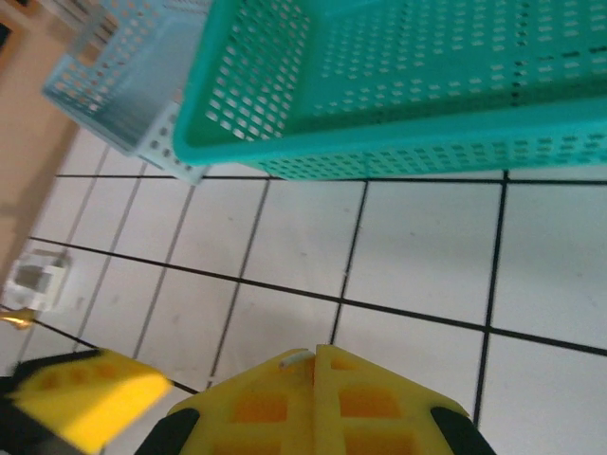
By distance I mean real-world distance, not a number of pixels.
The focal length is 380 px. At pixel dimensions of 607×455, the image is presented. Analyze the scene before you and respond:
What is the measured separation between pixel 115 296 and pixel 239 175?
0.628 feet

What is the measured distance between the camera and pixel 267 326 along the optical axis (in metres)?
0.303

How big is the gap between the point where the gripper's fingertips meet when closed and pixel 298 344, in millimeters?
198

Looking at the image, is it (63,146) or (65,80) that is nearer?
(65,80)

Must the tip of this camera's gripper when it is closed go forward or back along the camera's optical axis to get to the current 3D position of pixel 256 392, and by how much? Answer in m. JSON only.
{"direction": "back", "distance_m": 0.022}

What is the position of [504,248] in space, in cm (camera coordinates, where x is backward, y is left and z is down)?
(-23.9, -12.9, 1.1)

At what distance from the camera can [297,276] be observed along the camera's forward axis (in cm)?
30.5

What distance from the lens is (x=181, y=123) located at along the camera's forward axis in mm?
272

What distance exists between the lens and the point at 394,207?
285 millimetres

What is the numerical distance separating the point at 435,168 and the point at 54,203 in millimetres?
536

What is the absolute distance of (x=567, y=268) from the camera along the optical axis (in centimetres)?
21.8

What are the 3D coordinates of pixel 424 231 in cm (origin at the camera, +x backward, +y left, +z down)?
(-26.7, -8.7, 0.0)

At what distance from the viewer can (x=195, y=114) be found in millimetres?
277

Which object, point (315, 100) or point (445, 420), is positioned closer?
point (445, 420)

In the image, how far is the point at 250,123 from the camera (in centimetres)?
31.5

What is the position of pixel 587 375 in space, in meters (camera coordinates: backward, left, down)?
(-0.198, -0.152, 0.077)

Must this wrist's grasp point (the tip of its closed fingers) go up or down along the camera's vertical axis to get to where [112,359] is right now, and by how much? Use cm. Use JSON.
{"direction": "down", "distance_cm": 3.1}

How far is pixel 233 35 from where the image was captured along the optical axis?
1.022ft

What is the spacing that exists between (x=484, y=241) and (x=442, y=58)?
15.9 centimetres

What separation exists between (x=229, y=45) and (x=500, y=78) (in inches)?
8.40

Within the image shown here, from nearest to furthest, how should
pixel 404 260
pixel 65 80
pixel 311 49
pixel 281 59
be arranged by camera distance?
pixel 404 260, pixel 281 59, pixel 311 49, pixel 65 80

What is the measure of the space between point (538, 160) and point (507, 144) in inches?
1.55

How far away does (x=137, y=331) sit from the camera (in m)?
0.371

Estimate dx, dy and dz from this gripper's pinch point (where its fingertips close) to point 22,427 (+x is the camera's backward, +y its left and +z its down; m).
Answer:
(-0.077, 0.131, 0.055)

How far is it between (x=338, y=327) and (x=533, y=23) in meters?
0.267

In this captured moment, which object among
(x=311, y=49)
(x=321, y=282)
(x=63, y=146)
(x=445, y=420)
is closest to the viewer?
(x=445, y=420)

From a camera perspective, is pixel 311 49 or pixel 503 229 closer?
pixel 503 229
